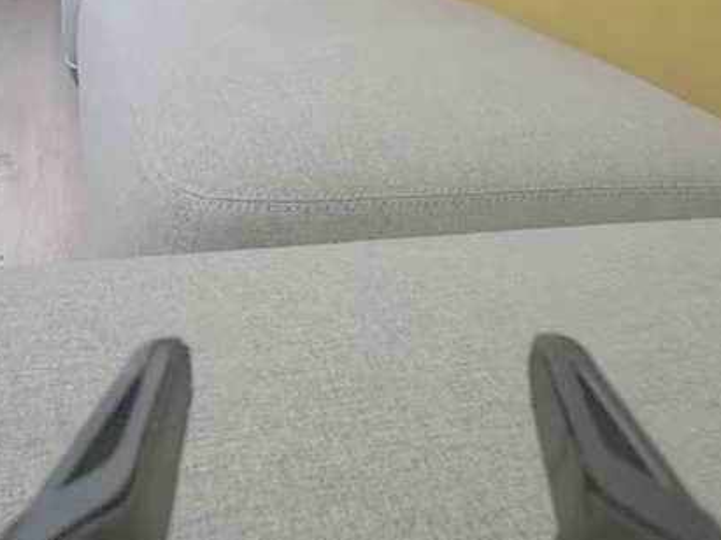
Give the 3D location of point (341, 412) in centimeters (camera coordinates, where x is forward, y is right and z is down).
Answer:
(25.3, -0.6, 4.2)

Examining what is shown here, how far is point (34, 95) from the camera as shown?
6.042 feet

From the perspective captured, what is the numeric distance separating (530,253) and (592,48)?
0.746m

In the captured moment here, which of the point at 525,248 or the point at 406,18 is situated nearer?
the point at 525,248

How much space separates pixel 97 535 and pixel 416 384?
0.657 ft

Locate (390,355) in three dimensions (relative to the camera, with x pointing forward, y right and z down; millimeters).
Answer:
(287, 10, 29)

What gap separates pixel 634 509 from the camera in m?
0.074

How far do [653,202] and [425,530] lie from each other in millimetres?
475

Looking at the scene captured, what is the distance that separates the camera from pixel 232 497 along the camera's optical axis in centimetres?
21.7

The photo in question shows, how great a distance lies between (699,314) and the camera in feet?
1.093

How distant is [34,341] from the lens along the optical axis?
0.285 metres

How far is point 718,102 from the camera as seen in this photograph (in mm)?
854

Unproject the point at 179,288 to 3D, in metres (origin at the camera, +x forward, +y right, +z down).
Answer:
(0.330, -0.070, 0.007)

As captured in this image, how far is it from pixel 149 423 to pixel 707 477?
196 mm

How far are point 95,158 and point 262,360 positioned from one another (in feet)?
1.905

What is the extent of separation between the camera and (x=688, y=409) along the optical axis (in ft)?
0.879

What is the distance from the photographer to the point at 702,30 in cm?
87.5

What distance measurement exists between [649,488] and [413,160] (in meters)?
0.525

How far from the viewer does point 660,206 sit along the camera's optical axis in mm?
630
